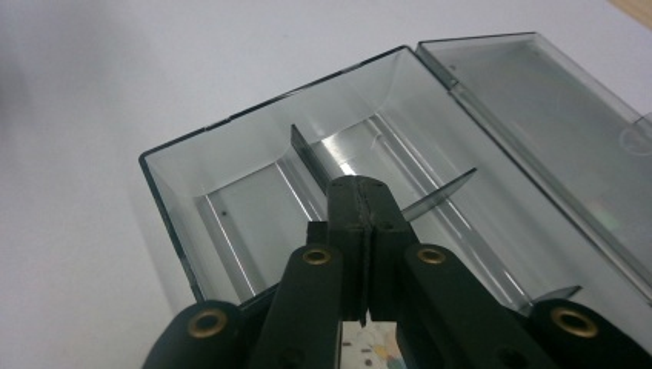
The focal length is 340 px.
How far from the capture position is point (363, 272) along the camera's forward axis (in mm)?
82

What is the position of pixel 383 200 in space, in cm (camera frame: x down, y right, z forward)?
(0.5, 1.6, 9.0)

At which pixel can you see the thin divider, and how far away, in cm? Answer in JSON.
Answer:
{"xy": [303, 154], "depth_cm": 15.9}

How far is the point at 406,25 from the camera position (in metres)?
0.223

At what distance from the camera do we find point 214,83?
194mm

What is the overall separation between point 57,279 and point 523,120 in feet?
0.811

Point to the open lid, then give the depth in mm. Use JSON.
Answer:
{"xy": [537, 99], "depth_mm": 198}

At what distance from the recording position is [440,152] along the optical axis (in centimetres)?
17.9

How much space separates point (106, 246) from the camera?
150 millimetres

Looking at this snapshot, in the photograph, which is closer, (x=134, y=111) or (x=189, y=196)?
(x=189, y=196)

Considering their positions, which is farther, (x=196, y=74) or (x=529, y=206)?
(x=196, y=74)

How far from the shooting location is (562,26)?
0.750 ft

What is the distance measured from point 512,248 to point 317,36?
0.167 meters

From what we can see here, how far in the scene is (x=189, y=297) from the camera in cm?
14.2

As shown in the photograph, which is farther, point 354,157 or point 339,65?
point 339,65

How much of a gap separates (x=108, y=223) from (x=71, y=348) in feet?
0.171

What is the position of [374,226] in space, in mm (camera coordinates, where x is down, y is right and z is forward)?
(10, 12, 79)

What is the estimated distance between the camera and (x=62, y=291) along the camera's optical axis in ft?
0.463

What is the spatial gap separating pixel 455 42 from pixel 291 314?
21.6cm
